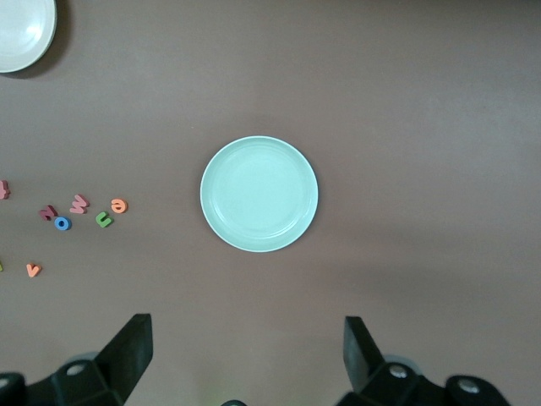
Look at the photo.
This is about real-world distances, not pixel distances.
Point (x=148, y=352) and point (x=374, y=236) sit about 501 millimetres from each other.
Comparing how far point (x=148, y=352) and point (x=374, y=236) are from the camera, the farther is point (x=374, y=236).
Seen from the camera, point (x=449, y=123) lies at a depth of 543 millimetres.
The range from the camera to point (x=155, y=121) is 556 millimetres.
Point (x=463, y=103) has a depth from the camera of 536 millimetres.
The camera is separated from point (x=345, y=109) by 543 millimetres.
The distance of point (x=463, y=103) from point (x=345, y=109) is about 195 millimetres.
